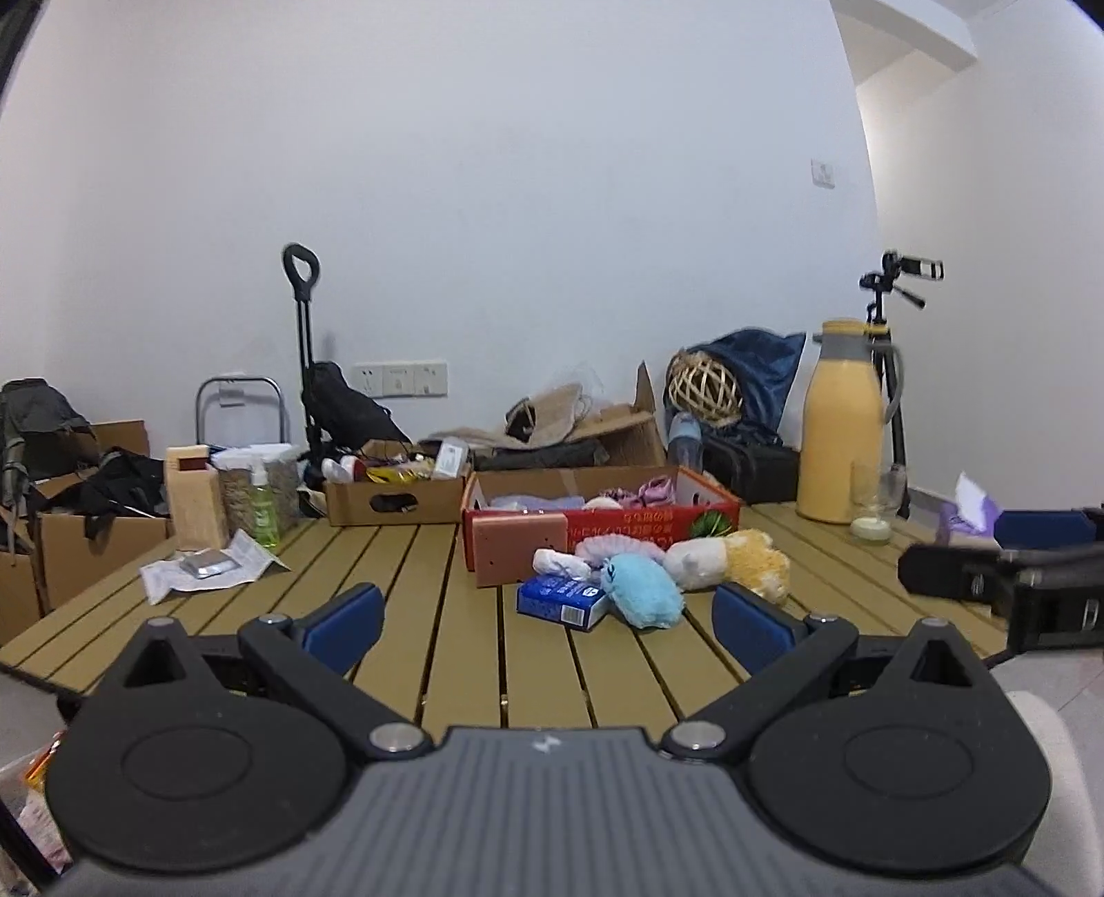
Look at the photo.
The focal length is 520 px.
Query: Find a white plush. Give the pixel, then the depth in inches. It may not be in the frame, in which case answer unknown.
Result: (697, 556), 19 inches
Query: Find a red box and give the pixel. It may not be in the frame, in which case answer unknown.
Result: (715, 517)
Query: At which pixel can you see a small blue carton, and how far away, in inches? It may not be in the frame, in which case answer unknown.
Result: (563, 601), 17 inches
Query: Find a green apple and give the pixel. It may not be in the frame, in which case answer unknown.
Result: unknown
